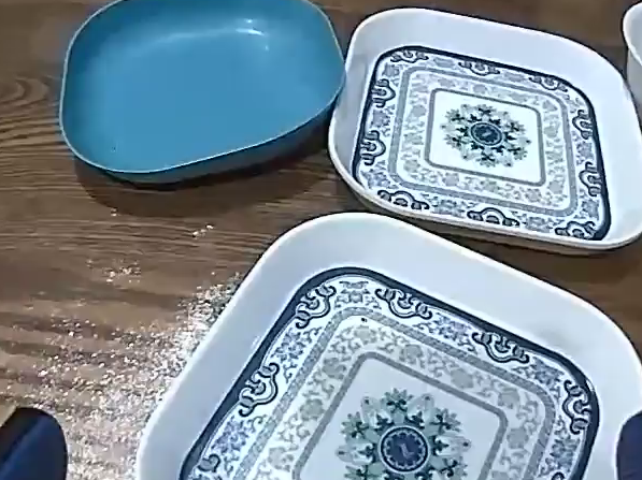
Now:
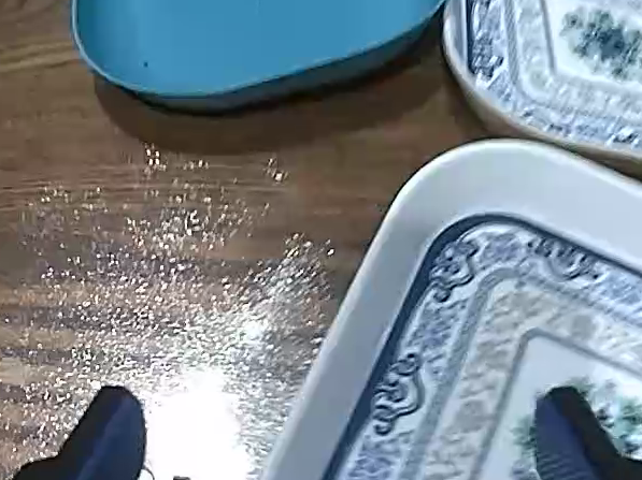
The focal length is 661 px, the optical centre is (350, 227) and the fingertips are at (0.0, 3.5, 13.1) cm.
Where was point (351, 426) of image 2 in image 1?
[221, 409]
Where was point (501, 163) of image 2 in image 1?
[354, 230]
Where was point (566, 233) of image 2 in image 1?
[407, 284]
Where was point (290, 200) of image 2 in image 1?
[206, 252]
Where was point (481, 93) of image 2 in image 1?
[354, 178]
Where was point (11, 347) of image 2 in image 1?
out of view
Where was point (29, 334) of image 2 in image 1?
[12, 332]
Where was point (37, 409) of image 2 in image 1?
[12, 384]
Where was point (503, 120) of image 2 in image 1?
[366, 198]
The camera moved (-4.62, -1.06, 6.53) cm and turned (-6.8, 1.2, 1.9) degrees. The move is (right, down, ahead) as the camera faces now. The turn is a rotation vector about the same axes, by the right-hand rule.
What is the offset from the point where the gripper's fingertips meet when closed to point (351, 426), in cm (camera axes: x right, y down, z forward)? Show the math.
In image 1: (221, 409)
Lens distortion: small
Without the rotation = (221, 409) rotated by (6.8, -1.2, -1.9) degrees = (215, 332)
Shift in x = 215 - 351 = -136 px
Pixels from centre = 215 - 350 = -135 px
Depth = (focal length * move right - pixels from centre * move ahead) / shift = (661 * (-4.62) - (-135) * 6.53) / (-136) = (-3053.82 - (-881.55)) / (-136) = -2172.27 / (-136) = 16.0 cm
Right of the camera ≈ 0.0 cm
Down from the camera ≈ 5.0 cm
Offset = (right, down, depth) - fingertips = (0.0, 5.0, 16.0) - (0.0, 3.5, 13.1) = (0.0, 1.5, 2.9) cm
Would the fingertips close on that exact spot? no
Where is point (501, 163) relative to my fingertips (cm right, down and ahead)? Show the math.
In image 1: (354, 230)
Lens distortion: small
Without the rotation = (354, 230) rotated by (6.8, -1.2, -1.9) degrees = (339, 151)
Shift in x = 339 - 501 = -162 px
Pixels from centre = 339 - 350 = -11 px
Depth = (focal length * move right - pixels from centre * move ahead) / shift = (661 * (-4.62) - (-11) * 6.53) / (-162) = (-3053.82 - (-71.83)) / (-162) = -2981.99 / (-162) = 18.4 cm
Right of the camera = (x - centre x) * depth / focal length = (501 - 350) * 18.4 / 661 = 4.2 cm
Down from the camera = (y - centre y) * depth / focal length = (163 - 227) * 18.4 / 661 = -1.8 cm
Offset = (right, down, depth) - fingertips = (4.2, -1.8, 18.4) - (0.0, 3.5, 13.1) = (4.2, -5.3, 5.3) cm
Would the fingertips close on that exact spot? no
